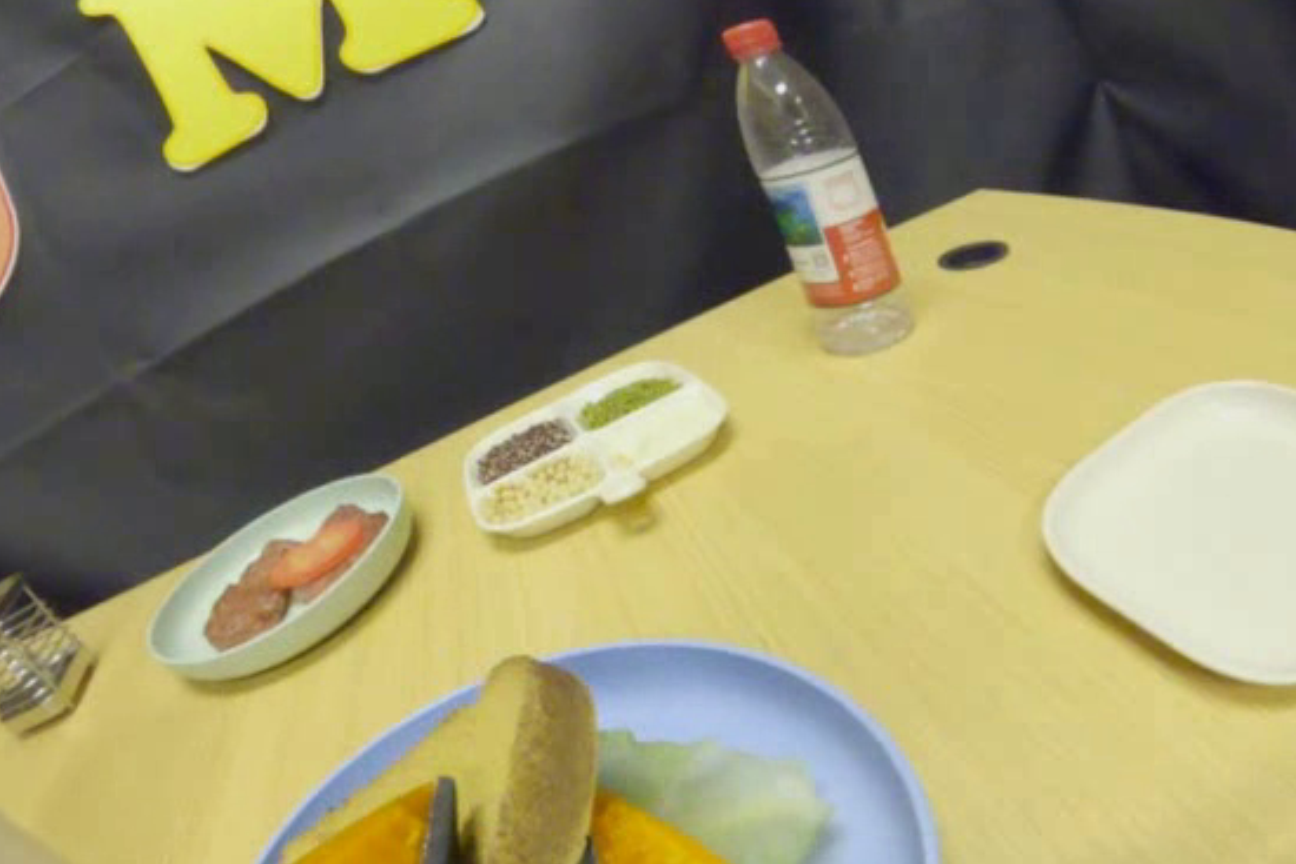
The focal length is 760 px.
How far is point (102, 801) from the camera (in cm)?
31.2
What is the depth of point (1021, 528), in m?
0.240
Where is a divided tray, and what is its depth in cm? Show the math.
Location: (597, 446)
Edge pixels: (472, 510), (714, 389)
Span in pixels = √((714 − 472)² + (510 − 389)²) = 271 px
Real span ≈ 17.0 cm
Depth = focal length × real span ÷ span in pixels = 760 × 17.0 ÷ 271 = 47.7 cm
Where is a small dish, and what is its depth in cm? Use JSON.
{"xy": [291, 568], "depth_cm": 45.8}
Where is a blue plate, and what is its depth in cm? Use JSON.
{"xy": [868, 818], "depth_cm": 15.3}
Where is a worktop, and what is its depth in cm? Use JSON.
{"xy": [962, 535], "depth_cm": 25.5}
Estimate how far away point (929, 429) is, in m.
0.336
